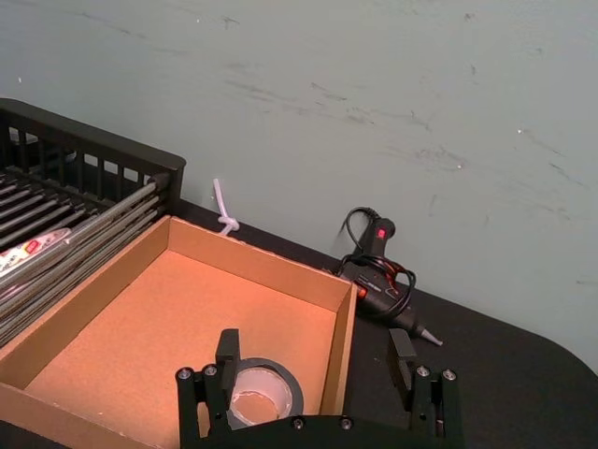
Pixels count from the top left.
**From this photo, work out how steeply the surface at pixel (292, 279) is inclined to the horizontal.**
86 degrees.

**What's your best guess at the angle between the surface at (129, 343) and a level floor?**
0 degrees.

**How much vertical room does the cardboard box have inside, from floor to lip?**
38 millimeters.

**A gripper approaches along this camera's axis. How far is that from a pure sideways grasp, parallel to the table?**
29 degrees.

